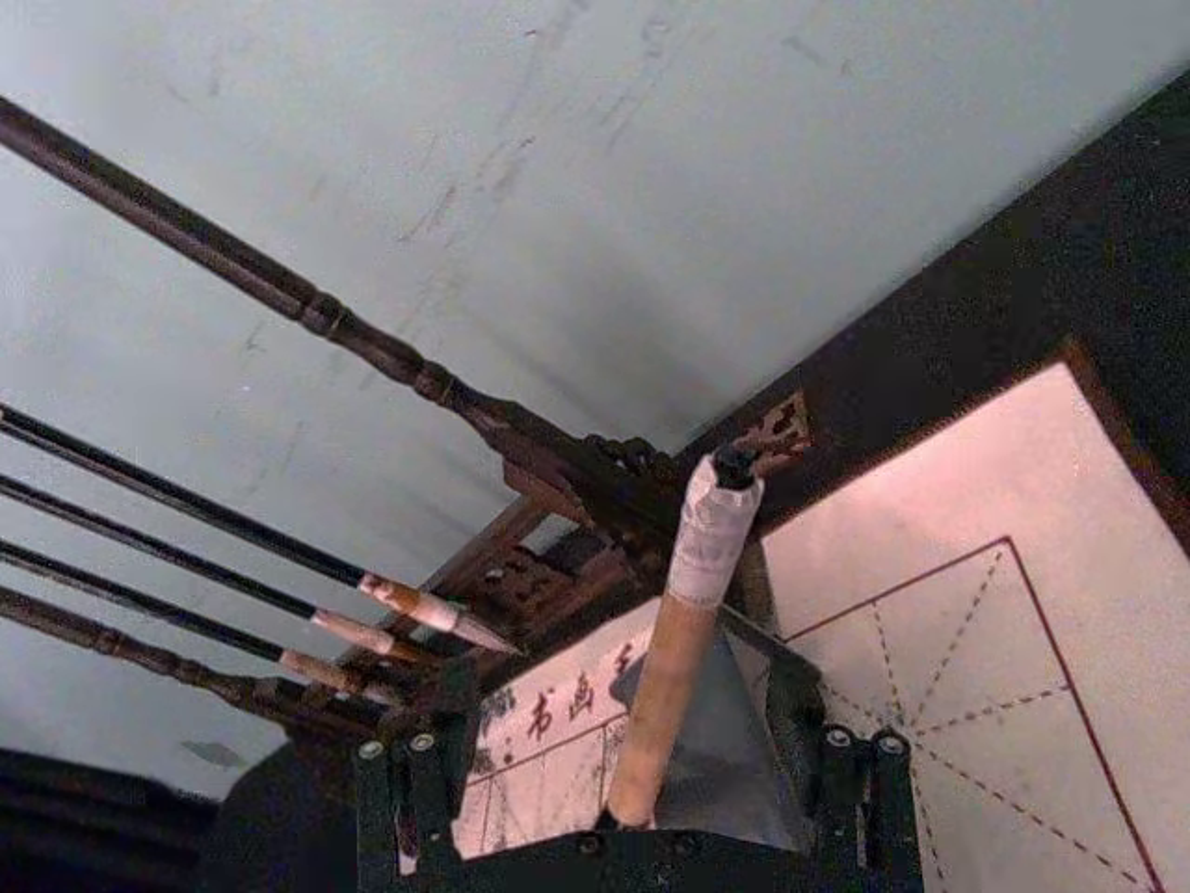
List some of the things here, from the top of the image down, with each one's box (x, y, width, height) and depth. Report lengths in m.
1. calligraphy practice sheet: [764, 365, 426, 528], 0.224 m
2. calligraphy brush: [0, 404, 519, 249], 0.315 m
3. calligraphy practice sheet: [454, 601, 202, 257], 0.382 m

